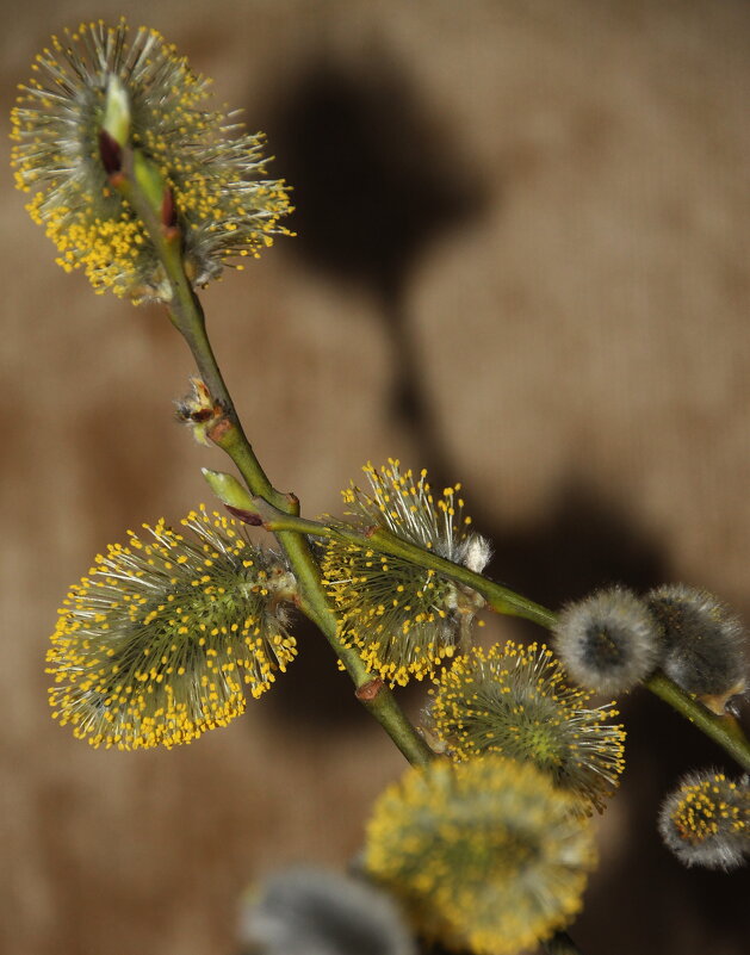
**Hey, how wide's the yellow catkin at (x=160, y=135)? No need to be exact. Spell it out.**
Twenty-six millimetres.

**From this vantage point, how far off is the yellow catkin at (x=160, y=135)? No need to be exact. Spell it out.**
One hundred seventy-four millimetres.

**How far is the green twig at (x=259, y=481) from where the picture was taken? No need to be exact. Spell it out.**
One hundred seventy-eight millimetres.

